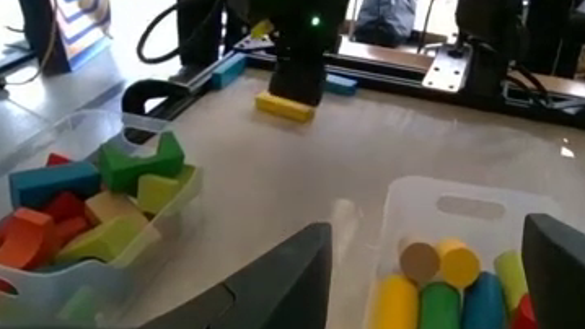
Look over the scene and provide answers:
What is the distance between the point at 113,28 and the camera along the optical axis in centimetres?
343.6

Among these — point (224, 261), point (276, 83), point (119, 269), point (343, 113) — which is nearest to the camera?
point (119, 269)

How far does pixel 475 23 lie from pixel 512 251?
0.339 m

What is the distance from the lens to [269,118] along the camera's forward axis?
677mm

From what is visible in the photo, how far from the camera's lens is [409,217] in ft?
1.366

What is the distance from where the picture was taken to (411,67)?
787 millimetres

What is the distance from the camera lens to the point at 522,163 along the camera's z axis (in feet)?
1.948

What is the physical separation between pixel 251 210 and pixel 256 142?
0.127 m

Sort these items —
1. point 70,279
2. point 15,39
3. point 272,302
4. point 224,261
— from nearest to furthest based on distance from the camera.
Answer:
point 272,302 → point 70,279 → point 224,261 → point 15,39

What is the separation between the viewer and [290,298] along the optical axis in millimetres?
73

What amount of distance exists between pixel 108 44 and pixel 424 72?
2.819 m

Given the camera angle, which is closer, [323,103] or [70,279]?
[70,279]

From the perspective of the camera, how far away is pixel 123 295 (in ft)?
1.352

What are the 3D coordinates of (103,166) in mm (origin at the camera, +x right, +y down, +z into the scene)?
(-150, 2, 447)

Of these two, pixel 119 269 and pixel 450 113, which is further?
pixel 450 113

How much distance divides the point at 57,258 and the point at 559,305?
394mm

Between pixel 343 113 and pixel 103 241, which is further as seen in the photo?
pixel 343 113

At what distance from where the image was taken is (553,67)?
94.3 centimetres

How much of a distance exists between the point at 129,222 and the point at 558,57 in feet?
2.781

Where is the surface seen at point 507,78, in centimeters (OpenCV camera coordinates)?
(30.3, -12.0, 70.9)

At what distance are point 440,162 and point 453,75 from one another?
20.8 cm

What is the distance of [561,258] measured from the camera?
0.082 meters

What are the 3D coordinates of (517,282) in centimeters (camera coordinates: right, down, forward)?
(17.3, 9.1, 38.9)
